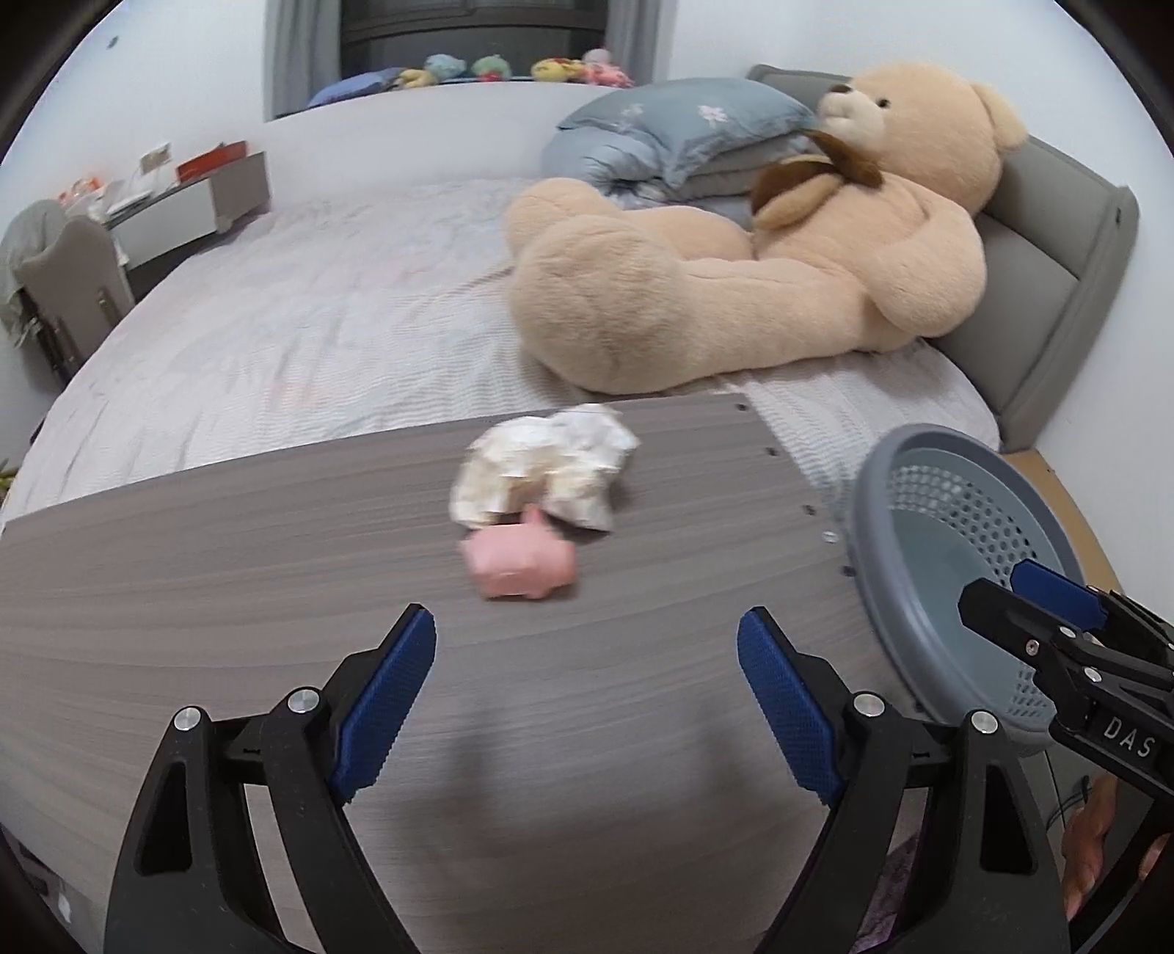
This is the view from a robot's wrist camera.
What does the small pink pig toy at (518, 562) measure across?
4.3 cm
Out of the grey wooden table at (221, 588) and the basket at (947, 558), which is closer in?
the grey wooden table
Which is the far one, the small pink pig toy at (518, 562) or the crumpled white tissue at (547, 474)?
the crumpled white tissue
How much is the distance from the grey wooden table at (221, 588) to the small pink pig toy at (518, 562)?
17.1 cm
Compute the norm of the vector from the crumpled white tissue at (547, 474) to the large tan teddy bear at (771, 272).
47.1 cm
